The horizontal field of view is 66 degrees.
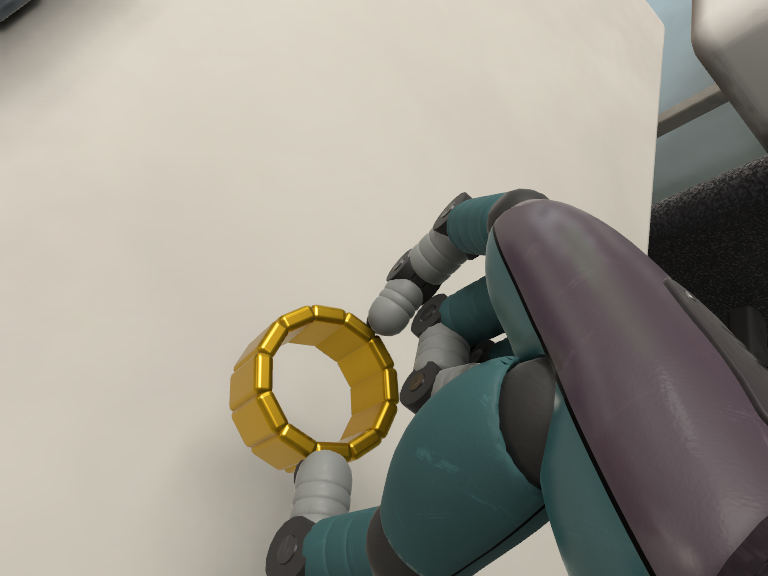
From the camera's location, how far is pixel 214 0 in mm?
310

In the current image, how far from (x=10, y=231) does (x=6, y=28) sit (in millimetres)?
88

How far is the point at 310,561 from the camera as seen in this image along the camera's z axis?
13.6 centimetres

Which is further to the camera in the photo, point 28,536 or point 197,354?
point 197,354

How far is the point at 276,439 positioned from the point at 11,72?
0.609 feet

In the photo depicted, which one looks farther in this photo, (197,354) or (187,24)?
(187,24)

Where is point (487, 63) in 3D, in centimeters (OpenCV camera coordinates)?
(8.1, -17.6, 46.2)

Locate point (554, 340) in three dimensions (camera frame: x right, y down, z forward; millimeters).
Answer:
(28, 9, 99)

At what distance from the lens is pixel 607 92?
589 millimetres

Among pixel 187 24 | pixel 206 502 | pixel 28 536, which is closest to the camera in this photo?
pixel 28 536

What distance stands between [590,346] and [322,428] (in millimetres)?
198

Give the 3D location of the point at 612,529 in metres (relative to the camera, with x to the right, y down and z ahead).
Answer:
(0.029, 0.031, 0.075)

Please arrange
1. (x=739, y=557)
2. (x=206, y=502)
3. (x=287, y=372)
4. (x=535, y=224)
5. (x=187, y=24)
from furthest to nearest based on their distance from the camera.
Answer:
(x=187, y=24)
(x=287, y=372)
(x=206, y=502)
(x=535, y=224)
(x=739, y=557)

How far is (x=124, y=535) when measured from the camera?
0.209m

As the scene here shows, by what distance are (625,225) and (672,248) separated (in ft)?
1.504

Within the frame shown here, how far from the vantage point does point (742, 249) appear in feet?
2.881

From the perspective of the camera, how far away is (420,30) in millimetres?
419

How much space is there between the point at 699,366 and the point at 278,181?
24.5 cm

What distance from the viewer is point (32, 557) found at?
0.191m

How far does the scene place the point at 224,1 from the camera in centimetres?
31.4

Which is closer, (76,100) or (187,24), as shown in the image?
(76,100)

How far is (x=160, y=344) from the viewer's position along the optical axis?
0.779 ft

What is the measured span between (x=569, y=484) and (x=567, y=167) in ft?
1.464
